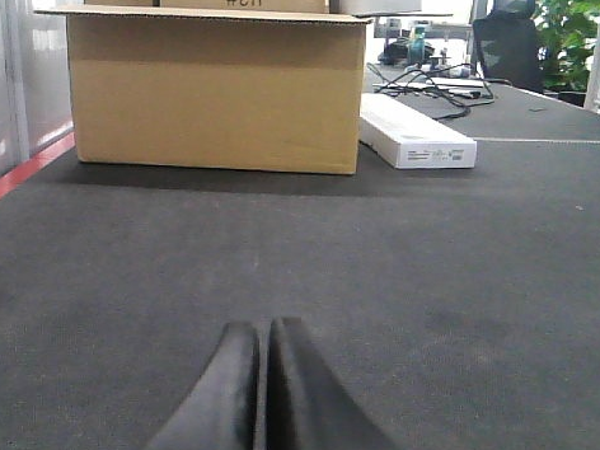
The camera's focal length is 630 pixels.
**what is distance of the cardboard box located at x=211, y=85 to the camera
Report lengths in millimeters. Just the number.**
936

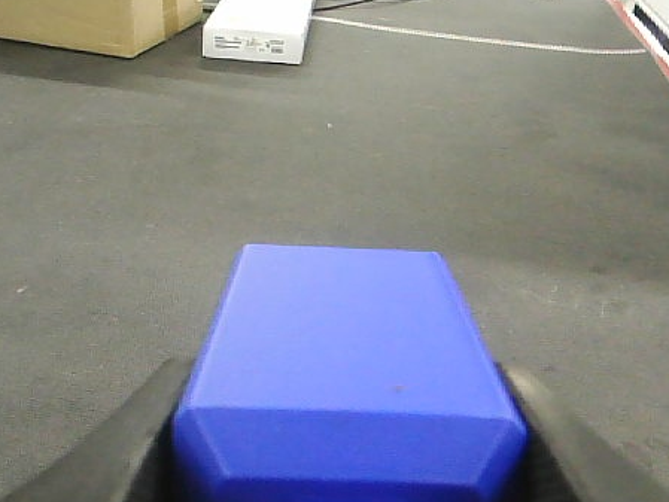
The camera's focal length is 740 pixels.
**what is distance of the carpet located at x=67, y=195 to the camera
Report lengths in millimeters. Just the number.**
654

